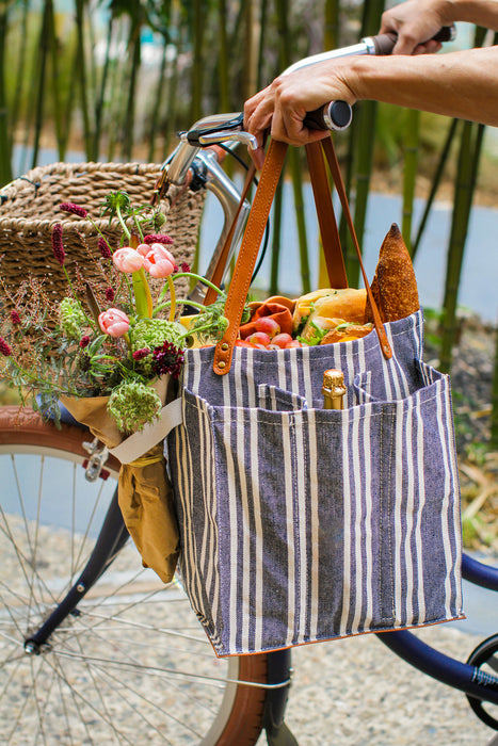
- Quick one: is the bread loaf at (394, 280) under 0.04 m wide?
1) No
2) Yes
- 1
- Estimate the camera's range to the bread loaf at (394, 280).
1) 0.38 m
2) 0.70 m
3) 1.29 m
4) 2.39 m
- 3
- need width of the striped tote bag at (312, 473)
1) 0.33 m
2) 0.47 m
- 1
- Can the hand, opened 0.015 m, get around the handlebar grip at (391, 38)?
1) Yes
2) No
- 2
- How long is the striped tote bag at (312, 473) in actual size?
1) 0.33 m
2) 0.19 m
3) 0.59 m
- 3
